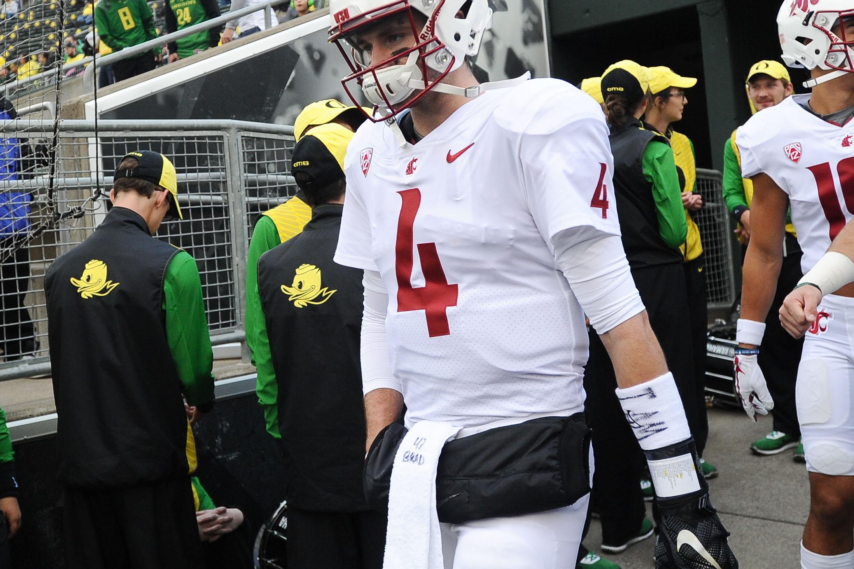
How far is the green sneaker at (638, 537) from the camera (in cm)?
511.7
